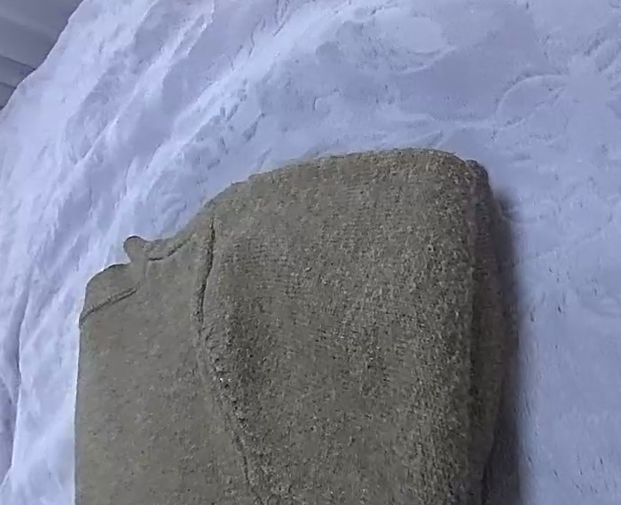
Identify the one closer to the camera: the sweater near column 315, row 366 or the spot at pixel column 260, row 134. The sweater near column 315, row 366 sits closer.
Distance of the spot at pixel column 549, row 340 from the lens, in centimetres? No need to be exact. I'd say 14 centimetres.
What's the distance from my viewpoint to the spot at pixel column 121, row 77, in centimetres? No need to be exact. The camera is 53 centimetres from the spot at pixel column 121, row 77.
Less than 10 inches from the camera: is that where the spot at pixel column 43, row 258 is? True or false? false
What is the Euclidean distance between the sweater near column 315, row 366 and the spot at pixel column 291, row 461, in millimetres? Around 28 millimetres.
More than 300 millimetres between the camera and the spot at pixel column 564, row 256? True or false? false
